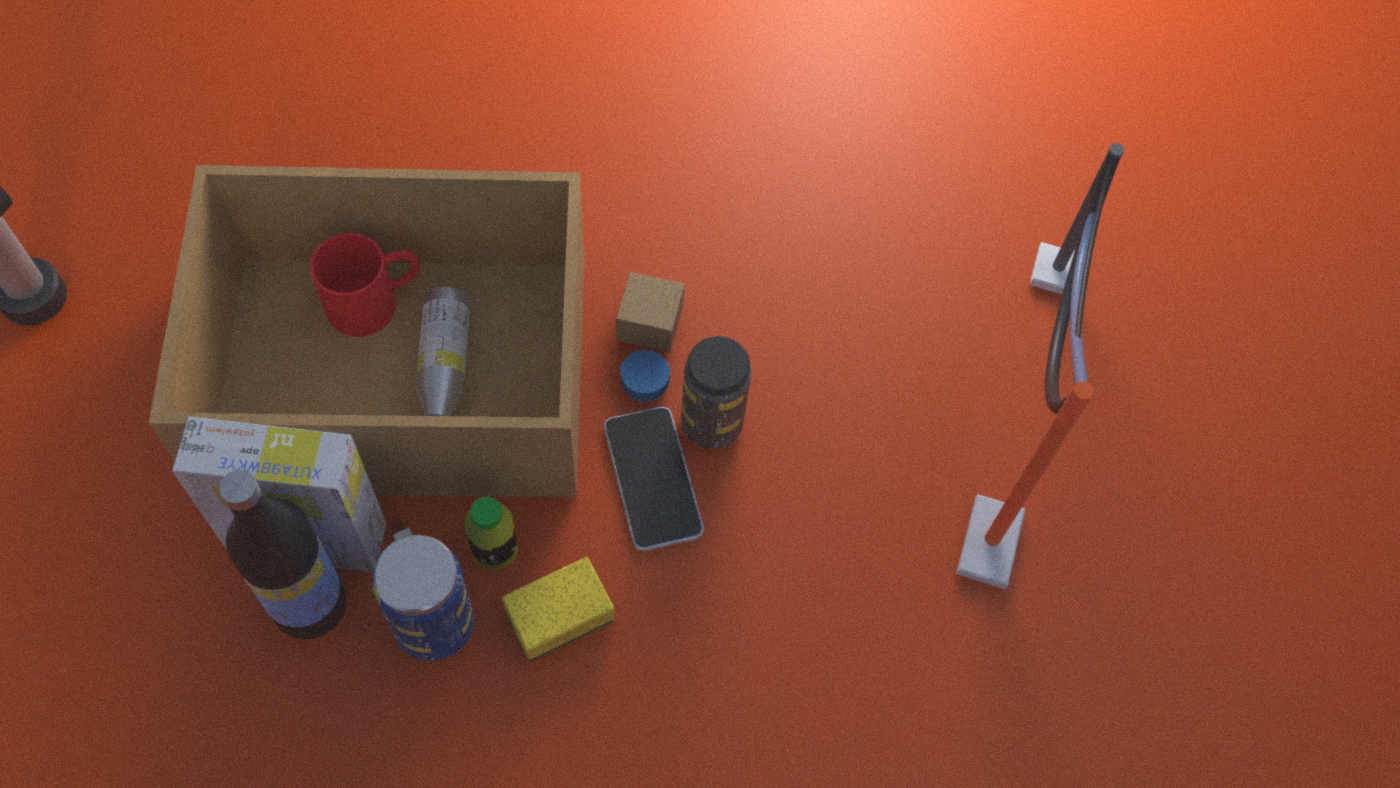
the mug near x=354, y=272 z distance from camera: 1.6 metres
range the jar near x=423, y=597 to the mug near x=354, y=272: 0.5 metres
point x=357, y=187 z distance from camera: 1.5 metres
estimated depth of point x=537, y=442: 1.4 metres
point x=387, y=32 → the bottle near x=442, y=350 length: 0.5 metres
distance from camera to the jar near x=423, y=597: 1.3 metres
the bottle near x=442, y=350 distance from viewpoint: 1.5 metres
which farther point x=728, y=415 vs point x=387, y=32: Point x=387, y=32
